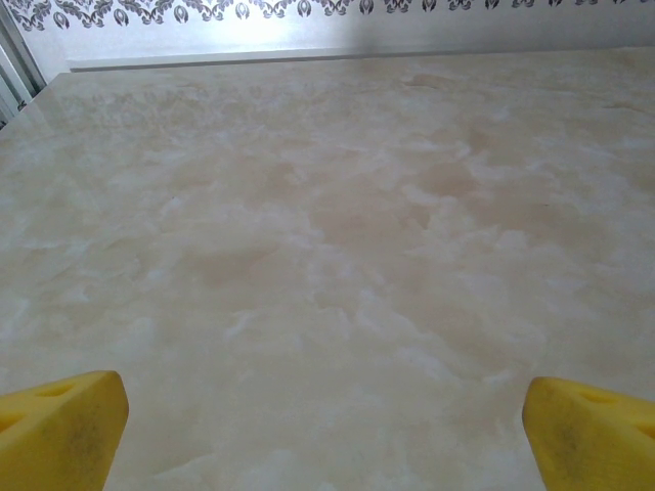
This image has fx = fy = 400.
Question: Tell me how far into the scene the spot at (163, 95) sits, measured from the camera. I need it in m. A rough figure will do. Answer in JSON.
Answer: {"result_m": 0.37}

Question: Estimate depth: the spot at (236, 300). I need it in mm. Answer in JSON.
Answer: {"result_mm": 205}

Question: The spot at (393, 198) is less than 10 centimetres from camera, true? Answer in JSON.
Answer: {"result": false}

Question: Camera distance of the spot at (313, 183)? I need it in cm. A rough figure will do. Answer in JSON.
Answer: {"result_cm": 27}

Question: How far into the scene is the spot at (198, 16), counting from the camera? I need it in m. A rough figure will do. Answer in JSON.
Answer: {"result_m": 0.39}

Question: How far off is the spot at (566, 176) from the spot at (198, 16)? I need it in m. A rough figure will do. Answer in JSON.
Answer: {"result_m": 0.36}

